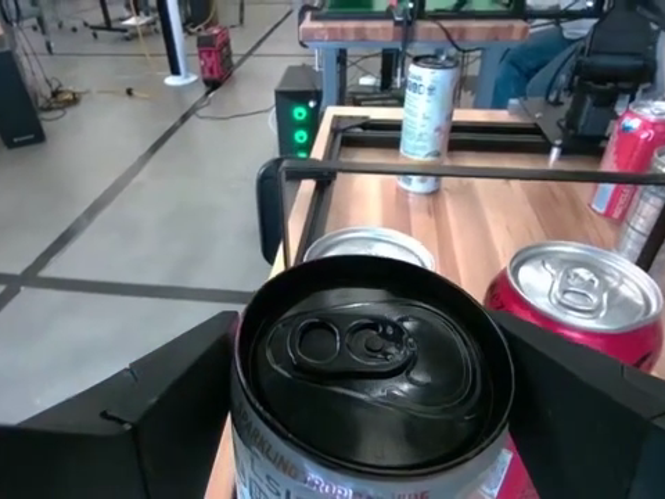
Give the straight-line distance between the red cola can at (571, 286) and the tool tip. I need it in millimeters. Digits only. 103
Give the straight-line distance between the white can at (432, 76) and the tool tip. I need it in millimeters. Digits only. 441
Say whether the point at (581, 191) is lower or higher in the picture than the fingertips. higher
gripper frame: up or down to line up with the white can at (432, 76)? up
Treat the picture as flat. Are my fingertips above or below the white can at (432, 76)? below
